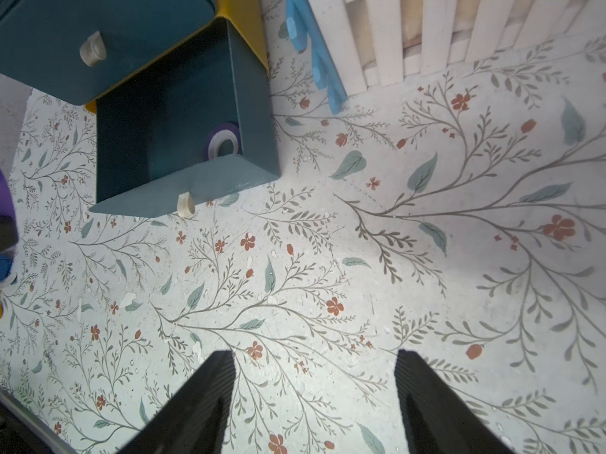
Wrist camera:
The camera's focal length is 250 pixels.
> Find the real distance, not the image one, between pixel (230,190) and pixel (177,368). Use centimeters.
18.6
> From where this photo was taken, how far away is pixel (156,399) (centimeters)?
28.9
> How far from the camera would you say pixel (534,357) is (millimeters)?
159
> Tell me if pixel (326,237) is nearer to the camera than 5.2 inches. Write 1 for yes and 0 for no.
0
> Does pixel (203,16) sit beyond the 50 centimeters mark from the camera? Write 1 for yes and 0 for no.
0
